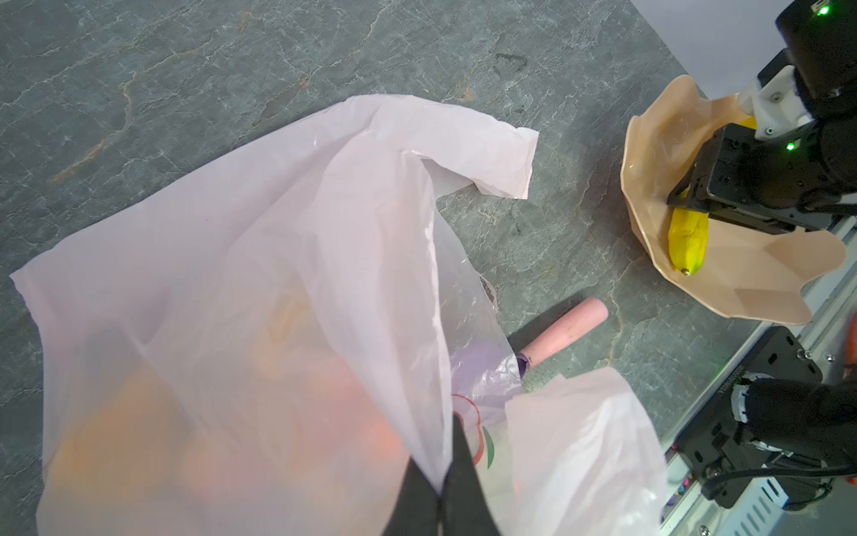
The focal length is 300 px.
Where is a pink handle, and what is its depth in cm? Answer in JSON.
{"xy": [587, 315], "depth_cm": 29.3}
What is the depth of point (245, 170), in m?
0.28
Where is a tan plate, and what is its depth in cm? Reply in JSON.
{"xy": [754, 274], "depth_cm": 32.9}
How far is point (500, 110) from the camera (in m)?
0.35
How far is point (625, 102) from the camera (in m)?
0.39
